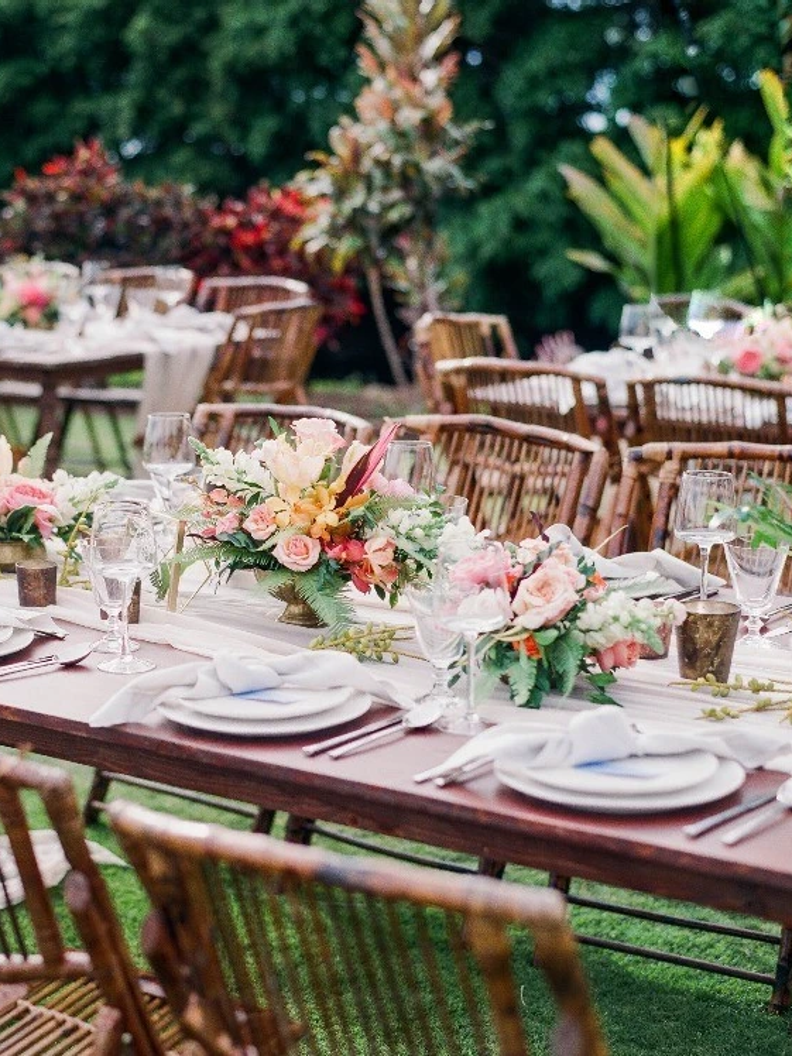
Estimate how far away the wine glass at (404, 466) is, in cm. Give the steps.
Endpoints: (417, 439), (417, 491)
True size: about 7.9 cm
Size in the image = 491 - 439 = 52 px
Focal length: about 1600 px
Distance = focal length * true size / size in the image = 1600 * 7.9 / 52 = 243.1 cm
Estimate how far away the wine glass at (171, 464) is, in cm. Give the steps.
Endpoints: (165, 412), (165, 509)
True size: about 16.3 cm
Size in the image = 509 - 412 = 97 px
Distance = focal length * true size / size in the image = 1600 * 16.3 / 97 = 268.9 cm
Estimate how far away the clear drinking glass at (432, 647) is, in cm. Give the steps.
Endpoints: (428, 583), (451, 712)
True size: about 15.5 cm
Size in the image = sqrt((451 - 428)^2 + (712 - 583)^2) = 131 px
Distance = focal length * true size / size in the image = 1600 * 15.5 / 131 = 189.3 cm
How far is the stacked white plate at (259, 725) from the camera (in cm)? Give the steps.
Endpoints: (156, 712), (371, 708)
True size: about 25.4 cm
Size in the image = sqrt((371 - 156)^2 + (712 - 708)^2) = 215 px
Distance = focal length * true size / size in the image = 1600 * 25.4 / 215 = 189.0 cm
